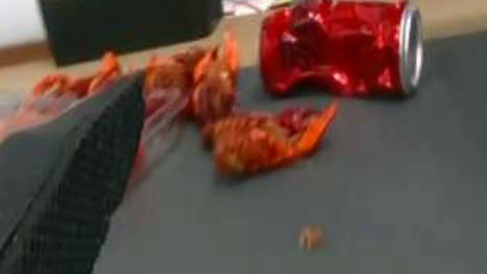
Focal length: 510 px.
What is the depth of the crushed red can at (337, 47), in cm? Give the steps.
Actual size ~ 14.4 cm
Endpoints: (260, 47), (421, 47)
Apparent size = 421 - 260 = 161 px
Depth = focal length * actual size / apparent size = 510 * 14.4 / 161 = 45.6 cm
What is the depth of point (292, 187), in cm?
32.7
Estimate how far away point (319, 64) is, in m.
0.443
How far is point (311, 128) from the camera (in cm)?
36.6
